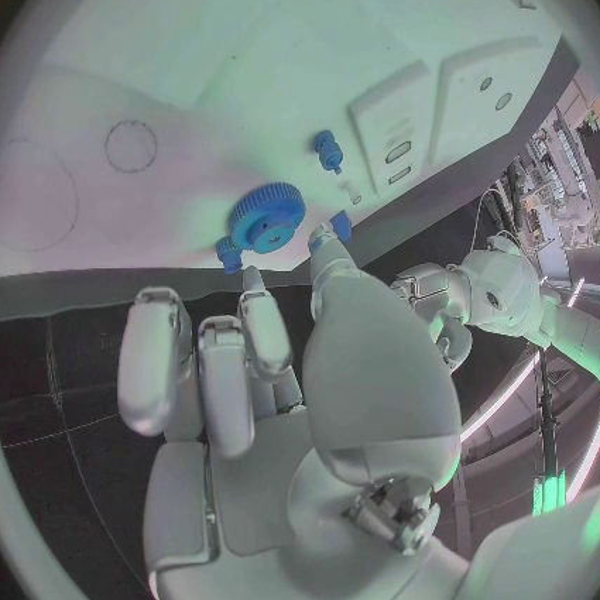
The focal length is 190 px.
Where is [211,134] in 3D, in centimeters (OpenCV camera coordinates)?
(-4.2, -6.1, 7.1)

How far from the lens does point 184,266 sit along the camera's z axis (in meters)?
0.157

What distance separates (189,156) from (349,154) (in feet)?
0.349

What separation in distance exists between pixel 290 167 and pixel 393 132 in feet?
0.244

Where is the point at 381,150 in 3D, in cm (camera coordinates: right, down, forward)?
(6.0, -8.9, 11.6)

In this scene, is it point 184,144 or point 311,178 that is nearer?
point 184,144

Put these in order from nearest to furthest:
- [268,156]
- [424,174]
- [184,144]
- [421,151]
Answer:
1. [184,144]
2. [268,156]
3. [421,151]
4. [424,174]

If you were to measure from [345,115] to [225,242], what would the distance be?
4.57 inches

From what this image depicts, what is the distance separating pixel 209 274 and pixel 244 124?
14.9 cm

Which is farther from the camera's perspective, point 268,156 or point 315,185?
point 315,185

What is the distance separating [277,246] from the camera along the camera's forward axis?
0.160 m

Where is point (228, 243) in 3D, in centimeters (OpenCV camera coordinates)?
(-5.9, -3.7, 14.8)

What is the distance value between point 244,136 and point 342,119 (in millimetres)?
57

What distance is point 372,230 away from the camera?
12.56 inches

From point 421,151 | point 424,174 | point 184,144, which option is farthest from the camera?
point 424,174

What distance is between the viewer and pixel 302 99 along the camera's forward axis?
0.241ft

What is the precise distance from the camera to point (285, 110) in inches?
3.02

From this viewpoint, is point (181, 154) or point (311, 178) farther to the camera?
point (311, 178)

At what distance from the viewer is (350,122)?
95mm

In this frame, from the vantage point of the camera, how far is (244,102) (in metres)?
0.064

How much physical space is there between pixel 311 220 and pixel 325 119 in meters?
0.109

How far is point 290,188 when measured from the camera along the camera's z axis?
0.419 ft

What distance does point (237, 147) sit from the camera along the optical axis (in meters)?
0.084
